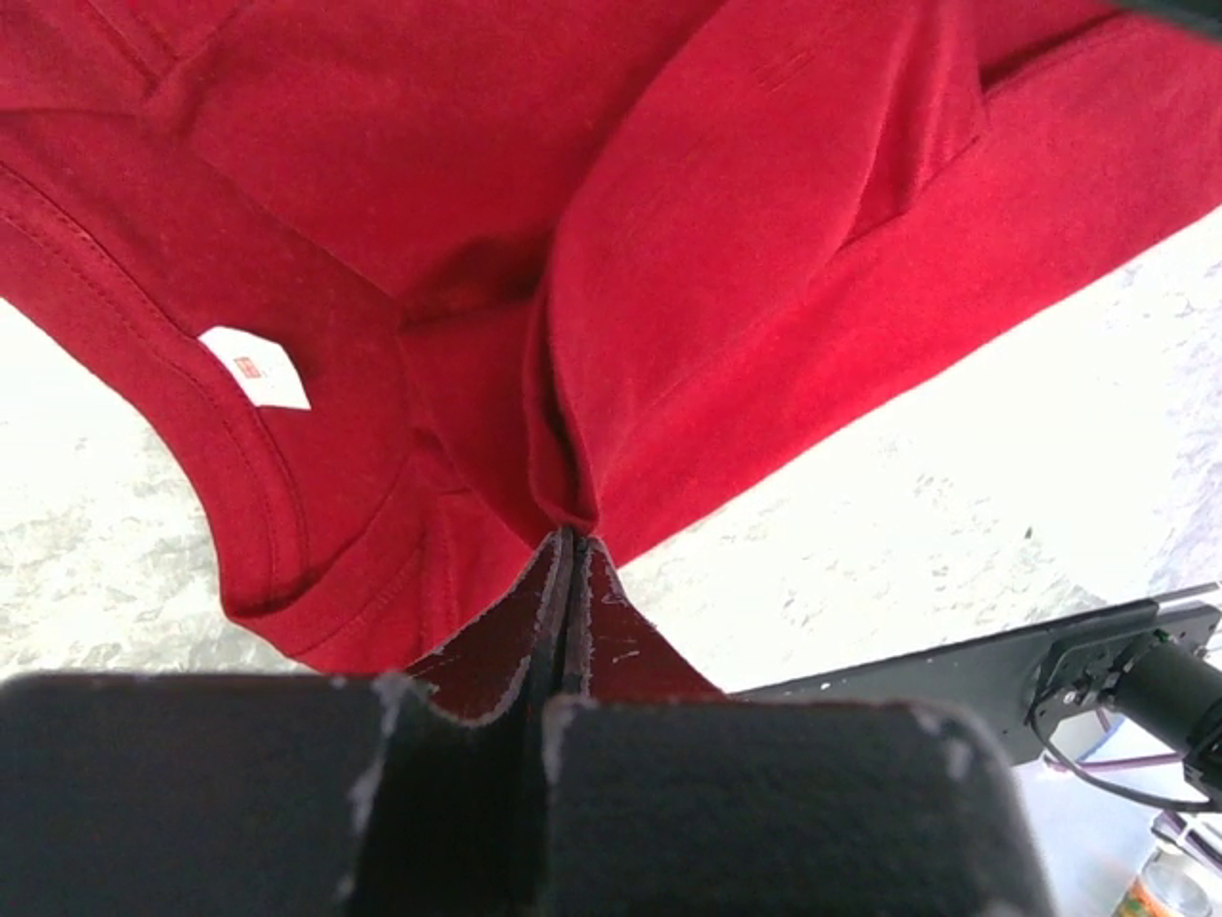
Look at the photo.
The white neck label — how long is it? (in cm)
2.8 centimeters

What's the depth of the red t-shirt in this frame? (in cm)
19.4 centimeters

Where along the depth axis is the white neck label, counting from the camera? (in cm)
20.5 centimeters

